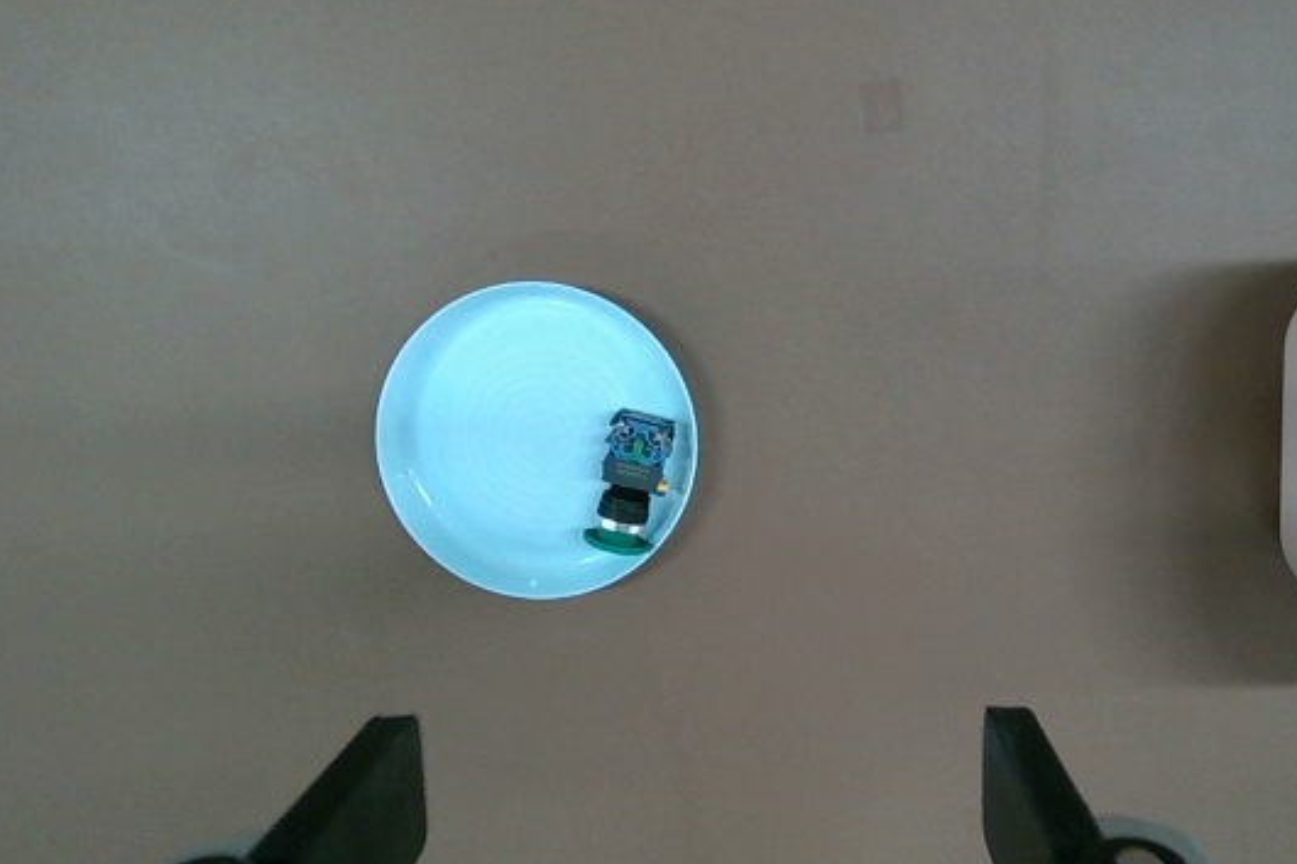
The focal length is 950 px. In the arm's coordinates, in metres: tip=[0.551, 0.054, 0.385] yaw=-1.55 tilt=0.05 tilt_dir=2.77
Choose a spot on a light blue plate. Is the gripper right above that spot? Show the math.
Light blue plate: pixel (502, 395)
Spot straight below the gripper: (763, 389)
Offset right in the picture ≈ -0.152 m
Offset up in the picture ≈ 0.000 m
Picture right, in the arm's axes = (cos(yaw), sin(yaw)) = (cos(-1.55), sin(-1.55)) = (0.021, -1.000)
Picture up, in the arm's axes = (-sin(yaw), cos(yaw)) = (1.000, 0.021)
Move = offset right × picture right + offset up × picture up = -0.152 × (0.021, -1.000) + 0.000 × (1.000, 0.021) = (-0.003, 0.152) m
Target = tip + move = (0.551, 0.054) + (-0.003, 0.152) = (0.548, 0.206) m
Distance to move = √((-0.003)² + 0.152²) = 0.152 m
Lined up (within 0.02 m)? 0.152 ≥ 0.02, so no
